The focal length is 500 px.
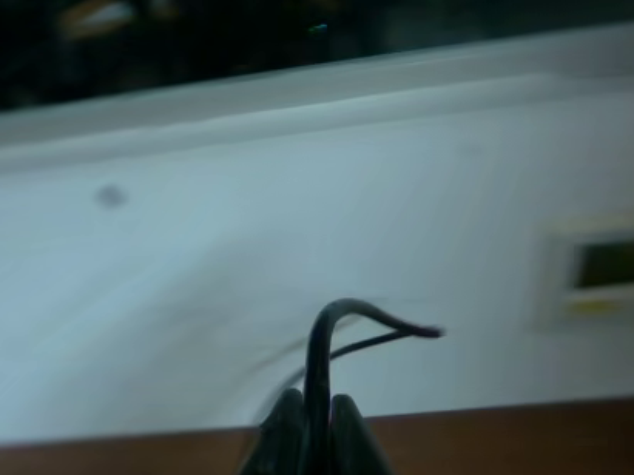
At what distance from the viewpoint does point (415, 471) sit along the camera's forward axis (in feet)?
1.71

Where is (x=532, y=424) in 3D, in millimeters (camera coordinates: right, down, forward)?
(238, 206, 543)

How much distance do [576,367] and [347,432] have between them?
20.88 inches

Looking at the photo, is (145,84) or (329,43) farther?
(145,84)

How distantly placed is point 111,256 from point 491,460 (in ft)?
1.41

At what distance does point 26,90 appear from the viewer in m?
0.42

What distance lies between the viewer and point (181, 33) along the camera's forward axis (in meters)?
0.39

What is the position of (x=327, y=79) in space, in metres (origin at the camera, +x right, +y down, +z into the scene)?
(0.008, -0.117, 0.371)

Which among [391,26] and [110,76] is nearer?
[391,26]

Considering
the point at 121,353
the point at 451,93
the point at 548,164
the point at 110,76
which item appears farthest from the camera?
the point at 121,353

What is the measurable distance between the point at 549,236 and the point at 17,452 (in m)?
0.65

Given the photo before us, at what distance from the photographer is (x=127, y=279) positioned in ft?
1.50

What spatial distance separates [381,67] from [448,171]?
0.09 metres

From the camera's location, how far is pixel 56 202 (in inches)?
16.01

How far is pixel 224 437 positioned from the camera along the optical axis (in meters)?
0.58

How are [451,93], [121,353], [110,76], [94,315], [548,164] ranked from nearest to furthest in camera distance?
[451,93]
[548,164]
[110,76]
[94,315]
[121,353]

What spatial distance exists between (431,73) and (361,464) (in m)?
0.33

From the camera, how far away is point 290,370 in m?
0.54

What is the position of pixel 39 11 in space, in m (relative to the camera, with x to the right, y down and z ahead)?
(-0.217, -0.177, 0.392)

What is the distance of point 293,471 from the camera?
6.5cm

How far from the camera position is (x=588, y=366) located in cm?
51.9

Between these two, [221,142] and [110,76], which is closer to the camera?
[221,142]

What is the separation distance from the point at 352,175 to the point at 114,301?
262 millimetres
